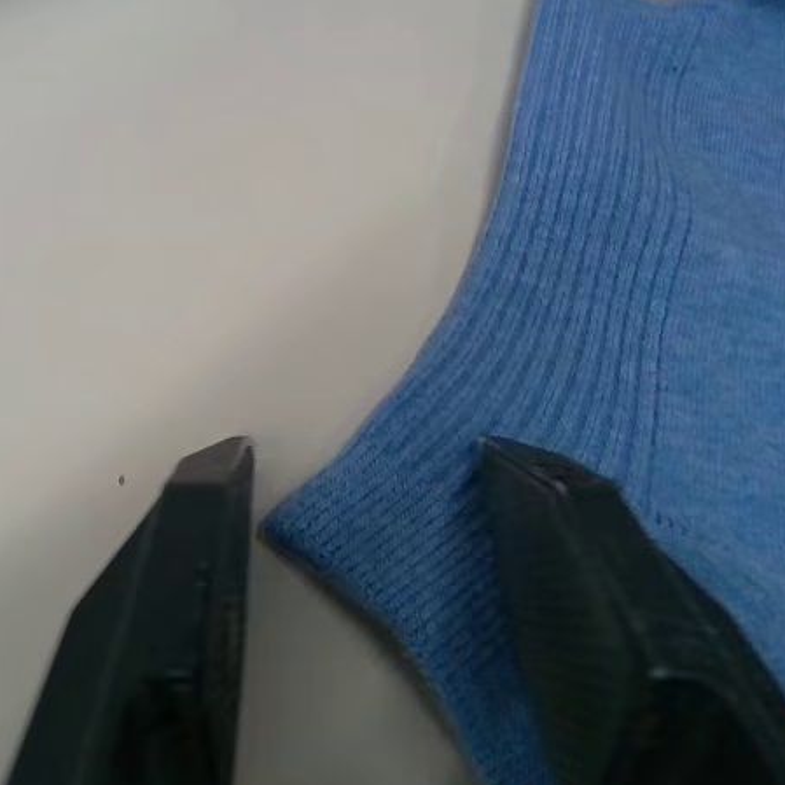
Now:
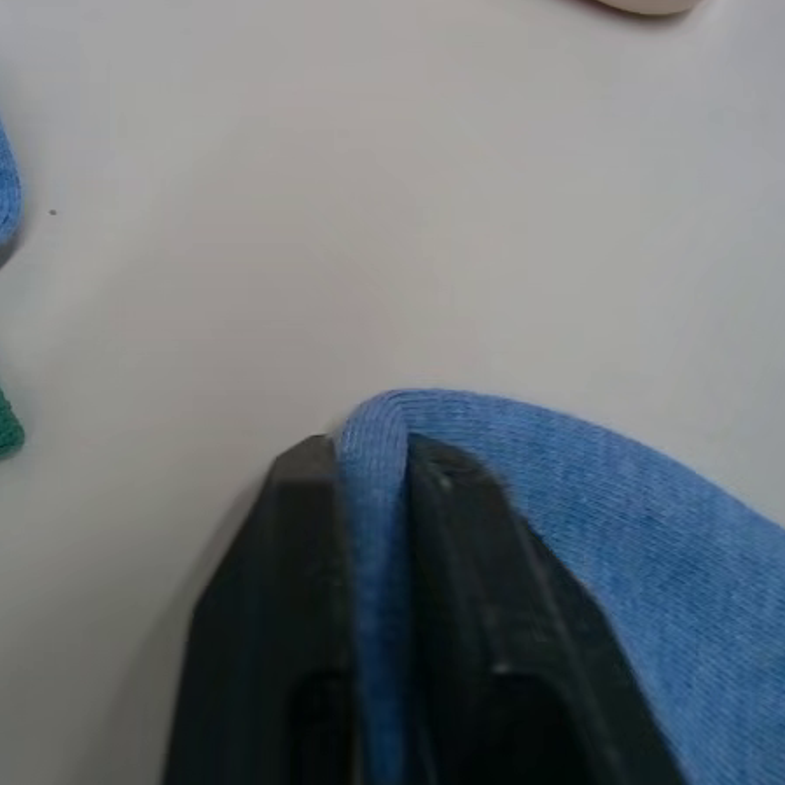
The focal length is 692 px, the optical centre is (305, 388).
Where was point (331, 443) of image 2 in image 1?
on the gripper
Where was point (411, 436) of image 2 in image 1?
on the gripper
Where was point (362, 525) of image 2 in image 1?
moved
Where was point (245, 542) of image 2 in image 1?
on the gripper
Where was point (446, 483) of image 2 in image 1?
on the gripper
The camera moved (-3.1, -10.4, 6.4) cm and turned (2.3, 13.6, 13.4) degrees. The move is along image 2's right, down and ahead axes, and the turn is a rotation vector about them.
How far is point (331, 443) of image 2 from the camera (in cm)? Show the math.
Match in image 1: it moves with the camera, so can't triangulate
Estimated depth ≈ 9.5 cm
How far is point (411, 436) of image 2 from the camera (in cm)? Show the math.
Match in image 1: it moves with the camera, so can't triangulate
Estimated depth ≈ 9.6 cm
